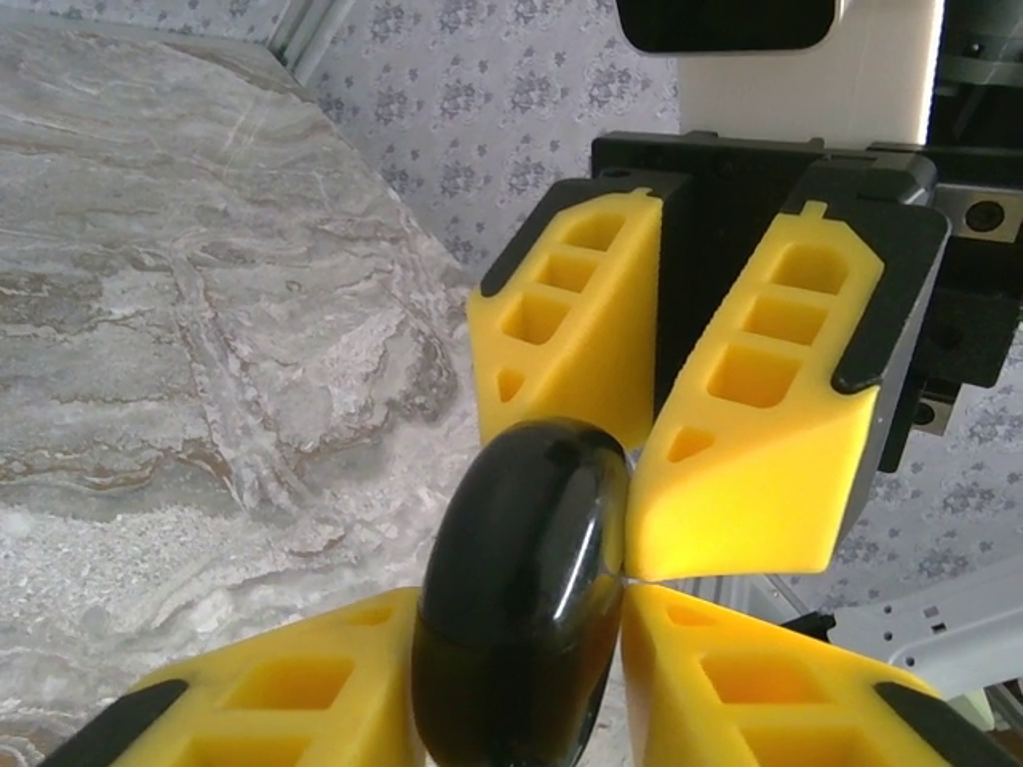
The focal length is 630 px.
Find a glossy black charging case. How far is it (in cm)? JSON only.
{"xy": [520, 608], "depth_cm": 6.7}
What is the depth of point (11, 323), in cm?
32.5
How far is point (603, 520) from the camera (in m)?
0.07
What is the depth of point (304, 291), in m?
0.49
